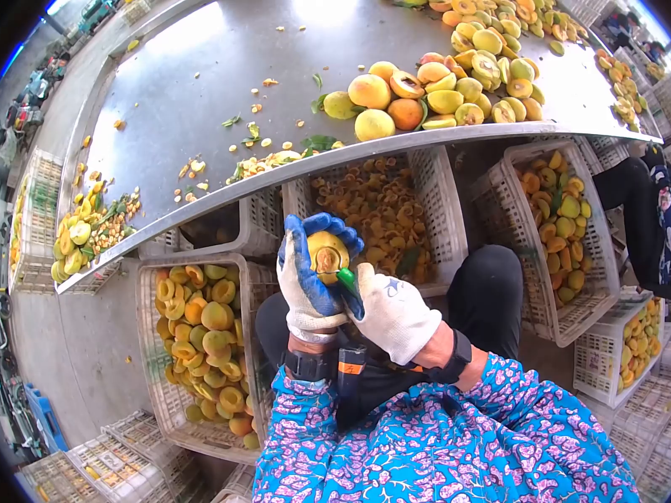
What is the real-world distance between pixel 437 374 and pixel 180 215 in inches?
16.85

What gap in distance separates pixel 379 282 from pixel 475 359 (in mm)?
140

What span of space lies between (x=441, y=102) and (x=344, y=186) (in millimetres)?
470

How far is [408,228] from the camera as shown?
0.683 meters

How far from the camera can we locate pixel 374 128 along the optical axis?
35.6 cm

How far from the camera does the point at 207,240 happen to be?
29.13 inches

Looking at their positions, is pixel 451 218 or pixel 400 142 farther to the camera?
pixel 451 218

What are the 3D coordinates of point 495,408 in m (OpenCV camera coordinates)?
(0.181, 0.177, 0.211)

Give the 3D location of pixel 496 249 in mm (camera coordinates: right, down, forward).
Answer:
(246, -6, 341)

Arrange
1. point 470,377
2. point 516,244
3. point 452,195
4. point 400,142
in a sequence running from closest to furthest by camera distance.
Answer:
point 470,377, point 400,142, point 452,195, point 516,244

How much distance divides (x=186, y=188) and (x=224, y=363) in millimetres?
384

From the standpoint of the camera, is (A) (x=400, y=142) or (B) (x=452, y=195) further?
(B) (x=452, y=195)

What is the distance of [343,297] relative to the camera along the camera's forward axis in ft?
0.980

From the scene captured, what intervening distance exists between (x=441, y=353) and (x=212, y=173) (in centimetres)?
45.1

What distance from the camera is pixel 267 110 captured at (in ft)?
1.377

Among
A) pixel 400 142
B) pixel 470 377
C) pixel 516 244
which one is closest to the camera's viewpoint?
pixel 470 377

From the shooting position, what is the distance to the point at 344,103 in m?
0.379

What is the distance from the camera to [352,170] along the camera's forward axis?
0.803 meters

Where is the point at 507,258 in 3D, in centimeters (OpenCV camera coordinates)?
(25.0, 0.7, 31.7)

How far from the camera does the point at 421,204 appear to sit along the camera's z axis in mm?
696

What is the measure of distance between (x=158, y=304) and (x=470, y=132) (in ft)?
2.579

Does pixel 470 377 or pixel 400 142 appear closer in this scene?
pixel 470 377

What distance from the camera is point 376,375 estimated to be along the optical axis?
0.378 m
